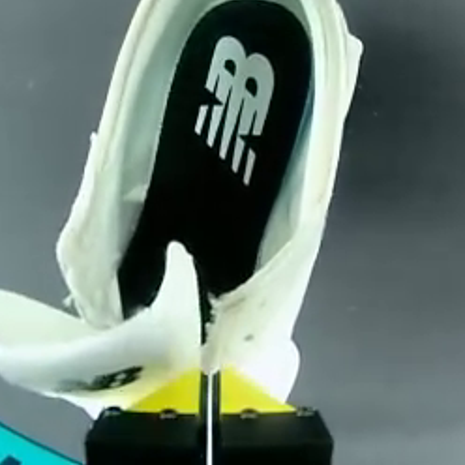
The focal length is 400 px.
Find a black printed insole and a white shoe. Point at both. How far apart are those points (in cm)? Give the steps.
Black printed insole: at (242, 75), depth ≈ 15.2 cm
White shoe: at (218, 141), depth ≈ 16.2 cm
Offset across the image ≈ 2.8 cm
Depth offset = 16.2 - 15.2 = 1.0 cm
Straight-line distance = √(offset across the image² + depth offset²) = √(2.8² + 1.0²) = 3.0 cm
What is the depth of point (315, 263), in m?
0.205
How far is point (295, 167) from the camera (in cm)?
15.7
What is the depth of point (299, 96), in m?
0.149
